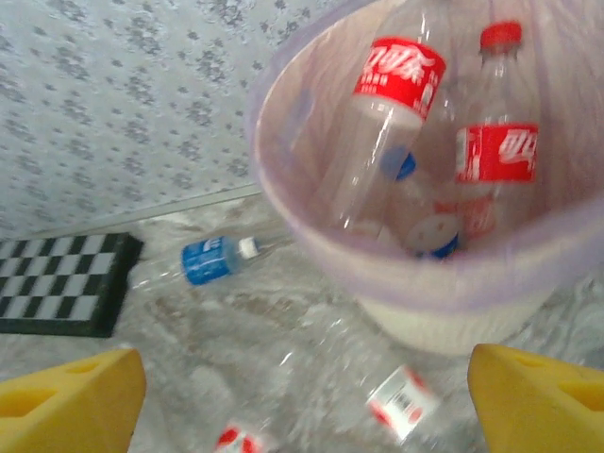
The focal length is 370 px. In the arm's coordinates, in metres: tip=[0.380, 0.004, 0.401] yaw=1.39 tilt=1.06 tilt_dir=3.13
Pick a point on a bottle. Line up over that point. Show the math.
Bottle: pixel (495, 169)
Spot straight below the gripper: (415, 447)
Offset right in the picture ≈ 0.110 m
Offset up in the picture ≈ 0.176 m
Picture right, in the arm's axes = (cos(yaw), sin(yaw)) = (cos(1.39), sin(1.39)) = (0.180, 0.984)
Picture up, in the arm's axes = (-sin(yaw), cos(yaw)) = (-0.984, 0.180)
Move = offset right × picture right + offset up × picture up = 0.110 × (0.180, 0.984) + 0.176 × (-0.984, 0.180) = (-0.153, 0.140) m
New position = tip + move = (0.380, 0.004) + (-0.153, 0.140) = (0.227, 0.144) m
Length of the move = √((-0.153)² + 0.140²) = 0.207 m
Lined up already (within 0.02 m)? 0.207 ≥ 0.02, so no
